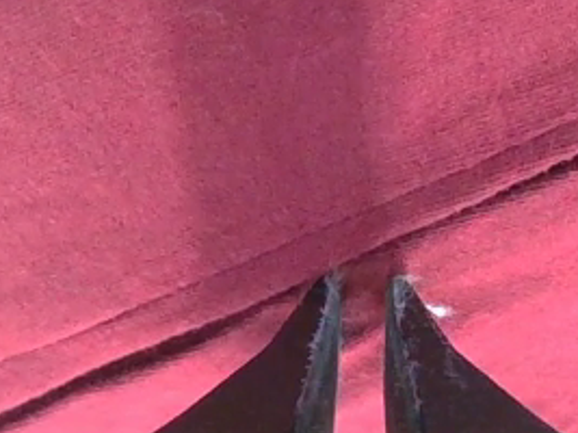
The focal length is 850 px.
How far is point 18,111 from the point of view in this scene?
0.384ft

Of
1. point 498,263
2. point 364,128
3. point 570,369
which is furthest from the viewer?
point 570,369

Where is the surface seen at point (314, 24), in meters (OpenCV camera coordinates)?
(0.003, -0.024, 0.107)

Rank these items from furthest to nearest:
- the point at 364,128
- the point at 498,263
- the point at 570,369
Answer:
the point at 570,369 > the point at 498,263 > the point at 364,128

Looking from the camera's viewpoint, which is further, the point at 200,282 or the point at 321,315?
the point at 200,282

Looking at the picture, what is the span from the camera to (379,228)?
13.5 centimetres

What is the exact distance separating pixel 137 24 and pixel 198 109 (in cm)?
1.5

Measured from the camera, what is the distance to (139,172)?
126mm

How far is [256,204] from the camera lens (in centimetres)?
13.1

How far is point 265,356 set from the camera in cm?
10.7

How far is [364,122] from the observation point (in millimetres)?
119

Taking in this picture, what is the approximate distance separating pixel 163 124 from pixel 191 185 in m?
0.012

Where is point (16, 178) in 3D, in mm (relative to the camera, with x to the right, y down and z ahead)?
(-39, -6, 127)

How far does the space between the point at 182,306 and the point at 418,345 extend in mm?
53

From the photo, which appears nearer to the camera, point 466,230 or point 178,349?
point 466,230

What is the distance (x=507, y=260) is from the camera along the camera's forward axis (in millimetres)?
141

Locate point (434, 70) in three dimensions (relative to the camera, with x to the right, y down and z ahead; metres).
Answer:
(0.020, -0.020, 0.112)

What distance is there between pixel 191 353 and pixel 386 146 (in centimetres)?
6.0

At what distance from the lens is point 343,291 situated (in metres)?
0.146

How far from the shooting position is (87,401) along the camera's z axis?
170mm

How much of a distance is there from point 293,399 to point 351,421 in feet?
0.290

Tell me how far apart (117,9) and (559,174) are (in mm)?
68
